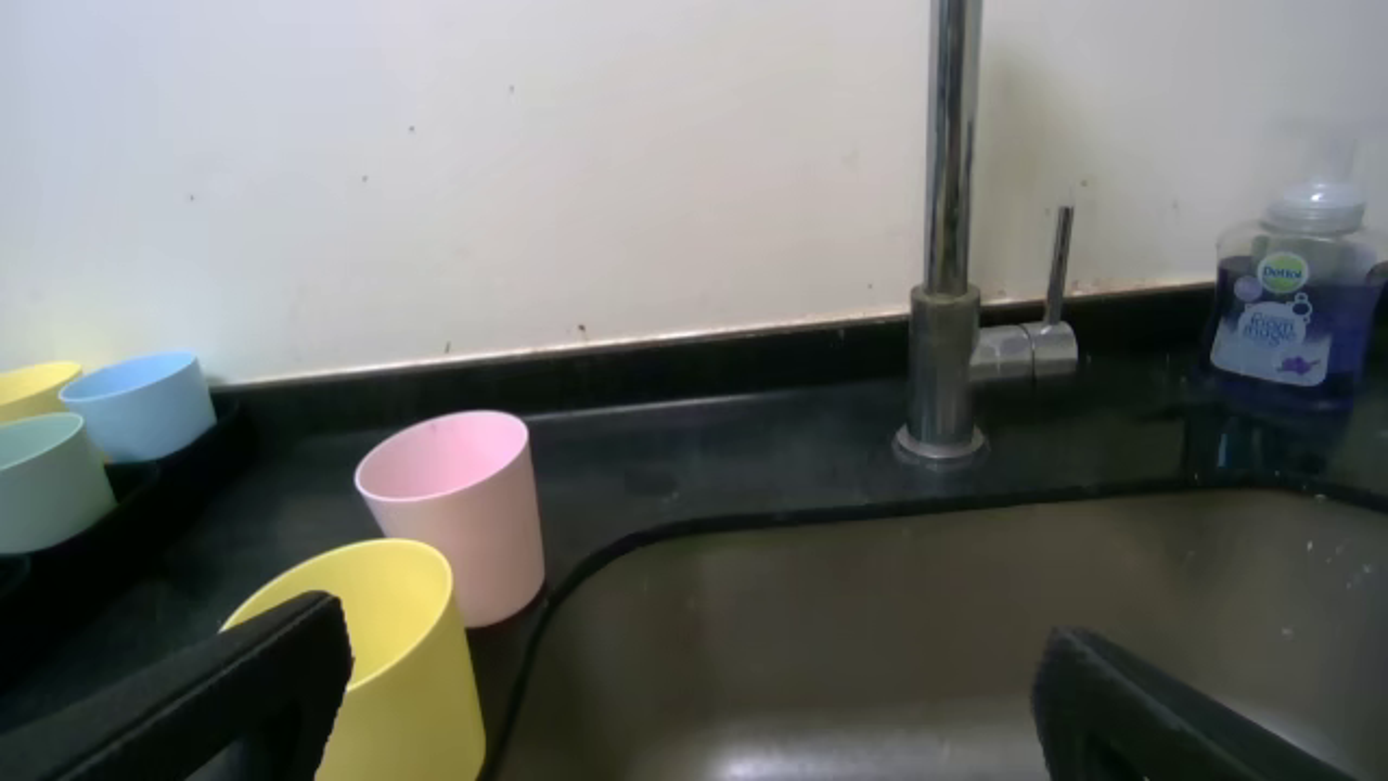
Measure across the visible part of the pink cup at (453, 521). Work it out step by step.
Actual span: about 6.5 cm
Endpoints: (384, 530), (537, 511)
Span in pixels = sqrt((537 - 384)^2 + (530 - 511)^2) = 154 px
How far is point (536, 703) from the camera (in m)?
0.303
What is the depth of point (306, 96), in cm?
42.8
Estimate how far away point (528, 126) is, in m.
0.434
